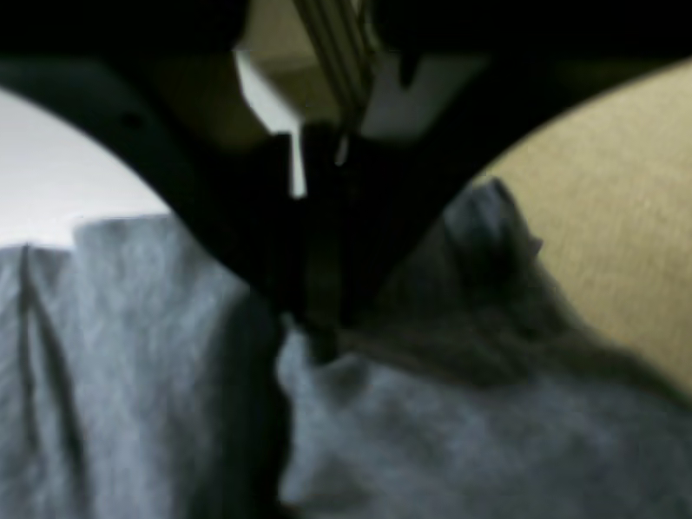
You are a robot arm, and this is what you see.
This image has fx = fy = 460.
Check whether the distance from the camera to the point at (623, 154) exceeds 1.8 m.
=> no
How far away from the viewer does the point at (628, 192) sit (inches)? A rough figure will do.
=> 34 in
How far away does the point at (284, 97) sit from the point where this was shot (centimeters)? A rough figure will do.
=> 17 cm
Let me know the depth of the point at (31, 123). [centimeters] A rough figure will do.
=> 21 cm
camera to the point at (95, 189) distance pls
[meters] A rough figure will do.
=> 0.18 m
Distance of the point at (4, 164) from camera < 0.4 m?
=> yes
